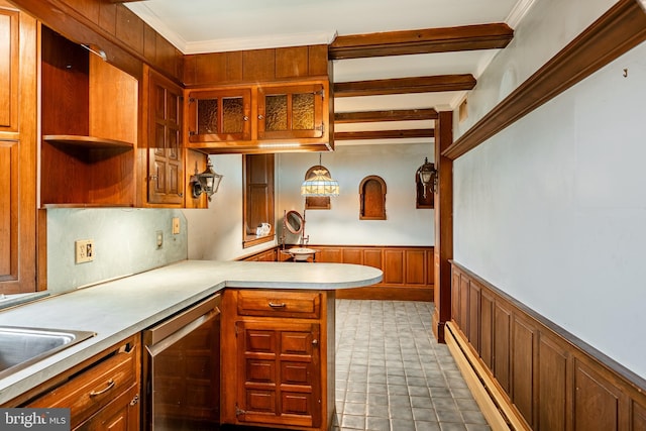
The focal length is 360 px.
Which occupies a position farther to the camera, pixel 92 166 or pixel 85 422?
pixel 92 166

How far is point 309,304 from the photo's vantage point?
204cm

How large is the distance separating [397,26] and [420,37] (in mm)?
155

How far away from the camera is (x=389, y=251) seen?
5.77 m

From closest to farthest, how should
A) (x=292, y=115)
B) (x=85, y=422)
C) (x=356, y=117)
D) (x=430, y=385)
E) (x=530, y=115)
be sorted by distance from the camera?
(x=85, y=422) → (x=530, y=115) → (x=292, y=115) → (x=430, y=385) → (x=356, y=117)

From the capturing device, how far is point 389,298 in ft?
18.7

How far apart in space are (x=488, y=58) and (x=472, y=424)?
8.16ft

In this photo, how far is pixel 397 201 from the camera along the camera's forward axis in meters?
5.82

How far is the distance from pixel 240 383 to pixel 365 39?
220cm

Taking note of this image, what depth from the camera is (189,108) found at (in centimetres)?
245

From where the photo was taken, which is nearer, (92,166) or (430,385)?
(92,166)

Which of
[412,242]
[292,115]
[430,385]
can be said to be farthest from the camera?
[412,242]

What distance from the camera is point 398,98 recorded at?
12.0 feet

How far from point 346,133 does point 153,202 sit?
3.47m

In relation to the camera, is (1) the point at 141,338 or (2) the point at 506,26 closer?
(1) the point at 141,338

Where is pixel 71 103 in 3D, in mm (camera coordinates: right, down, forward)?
(-1343, -597, 1916)

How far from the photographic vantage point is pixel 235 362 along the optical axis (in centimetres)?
210

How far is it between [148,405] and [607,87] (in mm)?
2065

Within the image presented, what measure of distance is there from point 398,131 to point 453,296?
244 cm

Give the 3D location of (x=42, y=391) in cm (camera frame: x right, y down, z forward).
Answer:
(-78, 49, 100)

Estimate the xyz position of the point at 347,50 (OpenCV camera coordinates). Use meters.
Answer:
(0.16, -1.05, 2.29)

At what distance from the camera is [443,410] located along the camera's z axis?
252 cm

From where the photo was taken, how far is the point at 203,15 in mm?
2041
